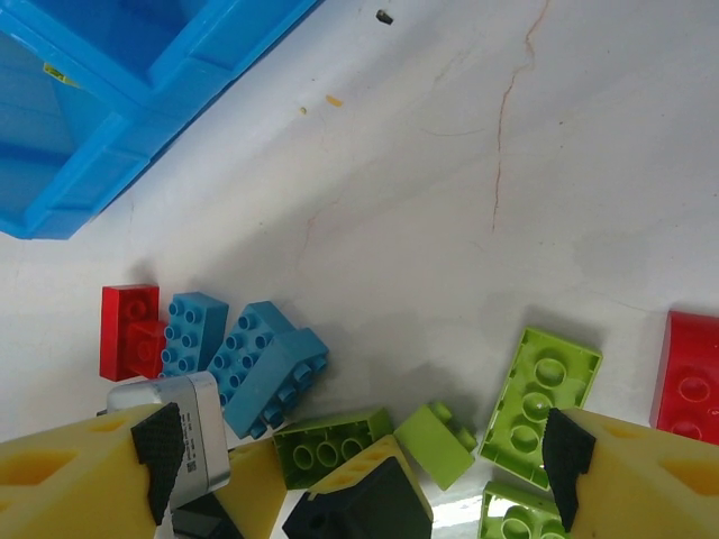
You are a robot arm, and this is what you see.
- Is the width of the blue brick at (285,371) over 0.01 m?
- yes
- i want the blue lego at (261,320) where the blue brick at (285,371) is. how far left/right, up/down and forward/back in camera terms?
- right 0.017 m, down 0.025 m, back 0.017 m
